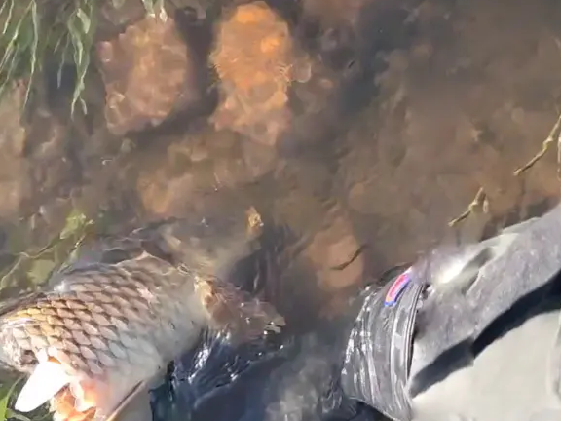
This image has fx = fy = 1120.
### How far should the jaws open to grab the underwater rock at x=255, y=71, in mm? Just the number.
95

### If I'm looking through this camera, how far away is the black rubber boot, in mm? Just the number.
980

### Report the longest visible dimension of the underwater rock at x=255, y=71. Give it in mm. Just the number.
144

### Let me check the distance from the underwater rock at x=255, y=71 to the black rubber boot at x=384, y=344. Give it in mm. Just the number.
339

